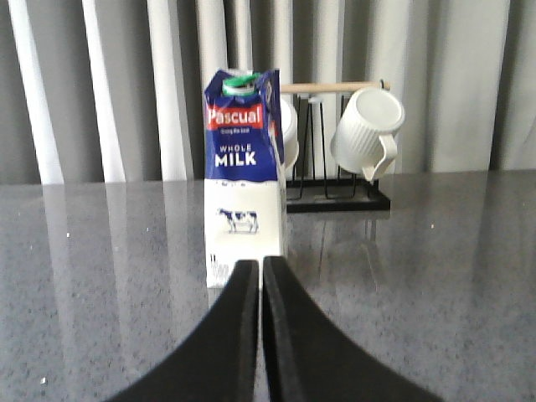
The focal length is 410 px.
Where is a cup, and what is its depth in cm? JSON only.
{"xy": [363, 146], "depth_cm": 55.6}
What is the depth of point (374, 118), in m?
0.538
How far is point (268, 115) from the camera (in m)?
0.363
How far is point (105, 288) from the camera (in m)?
0.413
